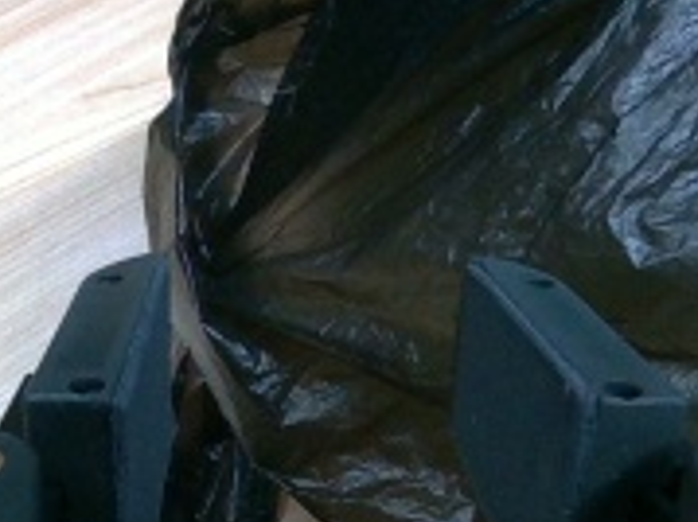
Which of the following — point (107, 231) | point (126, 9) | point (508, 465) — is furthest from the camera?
point (126, 9)

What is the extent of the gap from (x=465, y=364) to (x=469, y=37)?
0.048 metres

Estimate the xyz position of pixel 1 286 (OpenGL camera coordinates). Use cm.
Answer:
(-9.8, -0.7, -22.8)

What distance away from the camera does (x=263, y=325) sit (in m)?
0.135

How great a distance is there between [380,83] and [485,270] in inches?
1.71

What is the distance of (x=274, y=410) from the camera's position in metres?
0.137

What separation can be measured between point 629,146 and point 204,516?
0.418 ft

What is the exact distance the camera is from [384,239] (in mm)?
125

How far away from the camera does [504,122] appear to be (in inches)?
4.59

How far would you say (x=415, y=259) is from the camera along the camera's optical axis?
122mm

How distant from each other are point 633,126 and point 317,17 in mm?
49

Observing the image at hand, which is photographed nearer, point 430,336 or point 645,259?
point 645,259

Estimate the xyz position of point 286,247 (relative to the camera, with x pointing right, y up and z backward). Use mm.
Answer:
(-10, 2, -134)

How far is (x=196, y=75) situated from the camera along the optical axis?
0.488ft

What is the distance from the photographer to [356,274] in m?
0.127

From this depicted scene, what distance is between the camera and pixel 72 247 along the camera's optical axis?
9.52 inches

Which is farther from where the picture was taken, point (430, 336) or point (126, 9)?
point (126, 9)

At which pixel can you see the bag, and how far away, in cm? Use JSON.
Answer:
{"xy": [582, 126], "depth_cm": 10.9}
